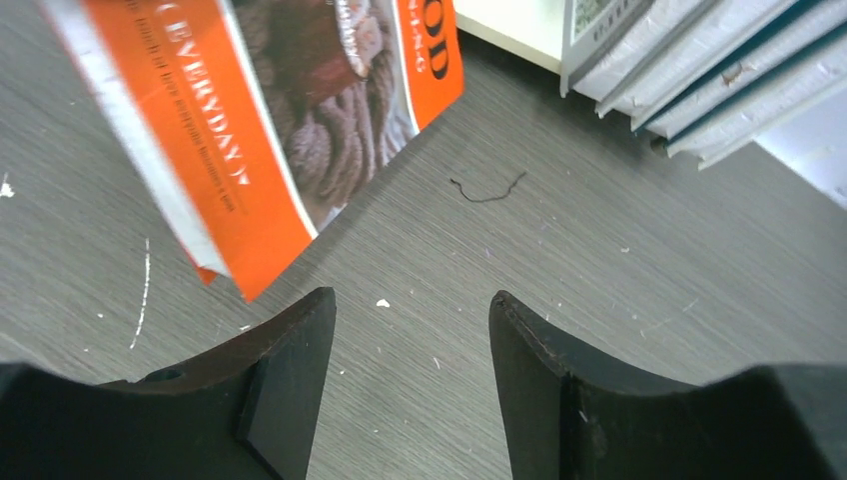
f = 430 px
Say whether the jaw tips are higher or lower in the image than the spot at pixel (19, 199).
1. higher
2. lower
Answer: 2
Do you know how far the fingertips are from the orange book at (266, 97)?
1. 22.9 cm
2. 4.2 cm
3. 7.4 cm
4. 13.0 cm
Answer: 4
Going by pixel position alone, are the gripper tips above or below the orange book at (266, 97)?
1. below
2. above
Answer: 1
